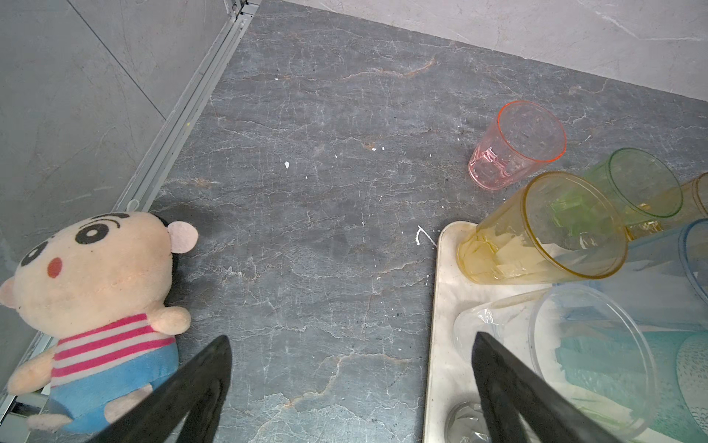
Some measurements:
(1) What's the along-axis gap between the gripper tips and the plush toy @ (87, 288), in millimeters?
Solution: 89 millimeters from the fingertips.
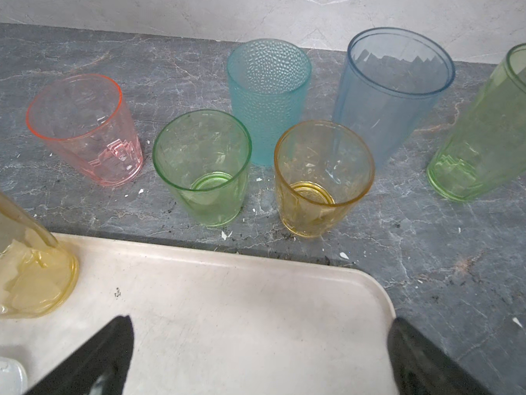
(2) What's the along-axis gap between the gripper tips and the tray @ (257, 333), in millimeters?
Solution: 86 millimeters from the fingertips.
